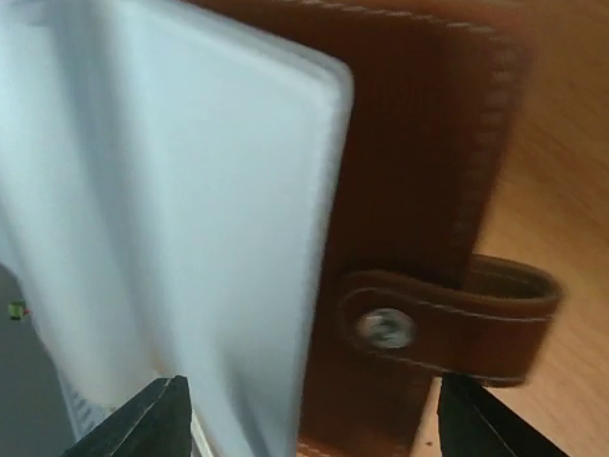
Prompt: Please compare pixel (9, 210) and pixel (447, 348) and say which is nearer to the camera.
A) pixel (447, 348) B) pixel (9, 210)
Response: A) pixel (447, 348)

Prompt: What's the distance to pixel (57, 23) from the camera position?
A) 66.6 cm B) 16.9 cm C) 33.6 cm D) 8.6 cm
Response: D) 8.6 cm

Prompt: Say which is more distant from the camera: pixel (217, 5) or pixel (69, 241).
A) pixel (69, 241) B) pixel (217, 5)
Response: A) pixel (69, 241)

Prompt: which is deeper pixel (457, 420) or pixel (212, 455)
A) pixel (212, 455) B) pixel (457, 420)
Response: A) pixel (212, 455)

